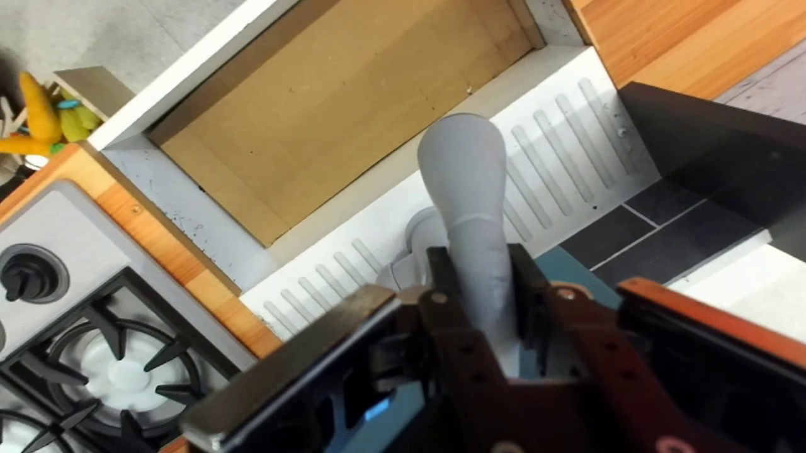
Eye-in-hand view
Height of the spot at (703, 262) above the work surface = 10 cm.
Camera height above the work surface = 33 cm.
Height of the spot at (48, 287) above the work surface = 3 cm.
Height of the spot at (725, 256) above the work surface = 10 cm.
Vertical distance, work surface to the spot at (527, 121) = 0 cm.
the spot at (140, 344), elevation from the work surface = 3 cm.
